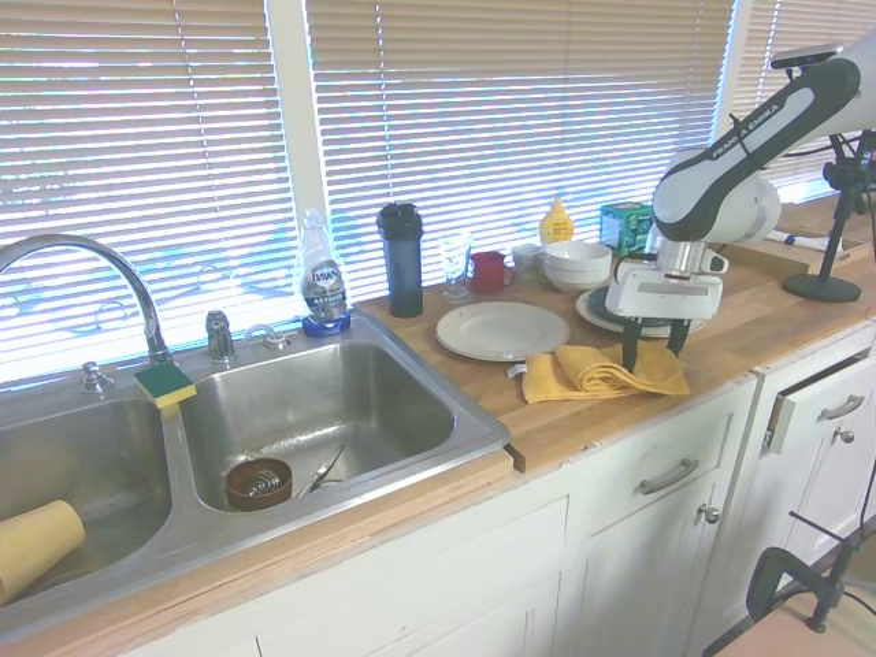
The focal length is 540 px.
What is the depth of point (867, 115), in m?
0.562
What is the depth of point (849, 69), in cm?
55.3
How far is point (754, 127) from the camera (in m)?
0.616
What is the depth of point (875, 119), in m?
0.566
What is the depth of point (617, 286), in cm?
82.3
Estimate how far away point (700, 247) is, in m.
0.806
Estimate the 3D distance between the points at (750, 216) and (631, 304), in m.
0.198
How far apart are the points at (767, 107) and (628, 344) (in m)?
0.379
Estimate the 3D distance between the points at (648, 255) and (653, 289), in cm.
5.3
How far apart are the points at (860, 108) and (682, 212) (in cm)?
19.5
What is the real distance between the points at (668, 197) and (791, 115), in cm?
15.3
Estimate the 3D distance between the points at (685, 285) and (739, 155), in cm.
26.3
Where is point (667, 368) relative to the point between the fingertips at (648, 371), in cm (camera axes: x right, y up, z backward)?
3.7, 0.4, -1.2
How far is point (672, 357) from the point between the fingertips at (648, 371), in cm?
4.7
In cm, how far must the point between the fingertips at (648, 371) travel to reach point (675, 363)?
4.7
